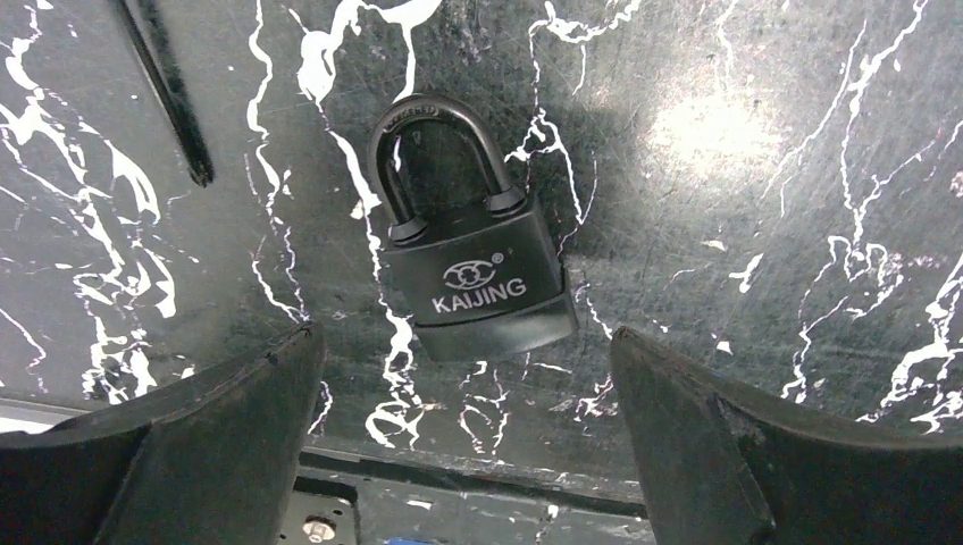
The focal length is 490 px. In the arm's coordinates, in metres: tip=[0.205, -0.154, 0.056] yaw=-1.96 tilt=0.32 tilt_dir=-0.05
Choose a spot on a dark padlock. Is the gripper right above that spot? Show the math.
Dark padlock: pixel (472, 254)
Where the gripper would land: (470, 308)
Error right in the image ≈ 0.001 m
Error up in the image ≈ 0.020 m
Image right, in the arm's axes = (cos(yaw), sin(yaw)) = (cos(-1.96), sin(-1.96)) = (-0.379, -0.925)
Image up, in the arm's axes = (-sin(yaw), cos(yaw)) = (0.925, -0.379)
Move = error right × image right + error up × image up = 0.001 × (-0.379, -0.925) + 0.020 × (0.925, -0.379) = (0.018, -0.009) m
Goal = tip + move = (0.205, -0.154) + (0.018, -0.009) = (0.223, -0.163) m
Distance to move = √(0.018² + (-0.009)²) = 0.02012 m
Lined up (within 0.02 m)? 0.02012 ≥ 0.02, so no
